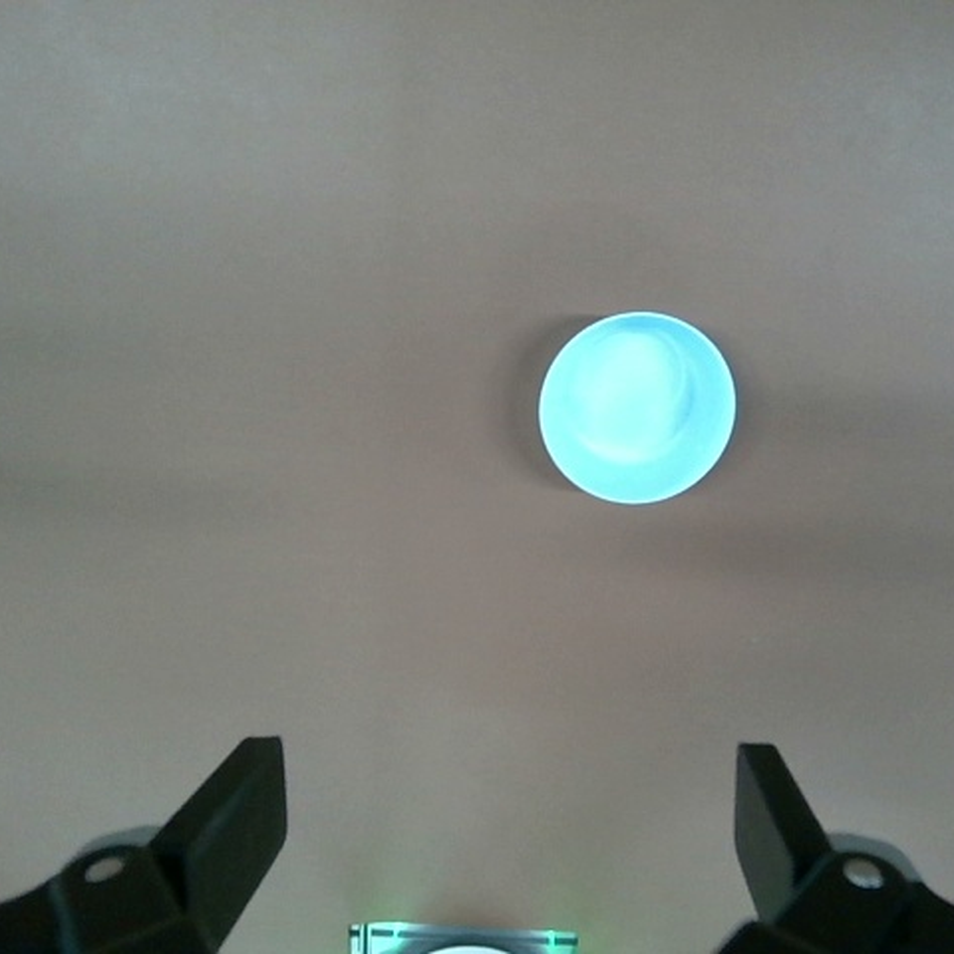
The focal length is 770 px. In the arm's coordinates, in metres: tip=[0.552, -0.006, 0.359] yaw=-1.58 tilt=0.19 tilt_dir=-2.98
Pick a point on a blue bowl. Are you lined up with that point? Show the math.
Blue bowl: pixel (638, 388)
Where the gripper would land: (527, 405)
Offset right in the picture ≈ 0.073 m
Offset up in the picture ≈ 0.012 m
Picture right, in the arm's axes = (cos(yaw), sin(yaw)) = (cos(-1.58), sin(-1.58)) = (-0.009, -1.000)
Picture up, in the arm's axes = (-sin(yaw), cos(yaw)) = (1.000, -0.009)
Move = offset right × picture right + offset up × picture up = 0.073 × (-0.009, -1.000) + 0.012 × (1.000, -0.009) = (0.011, -0.073) m
Goal = tip + move = (0.552, -0.006) + (0.011, -0.073) = (0.563, -0.079) m
Distance to move = √(0.011² + (-0.073)²) = 0.074 m
Lined up (within 0.02 m)? 0.074 ≥ 0.02, so no
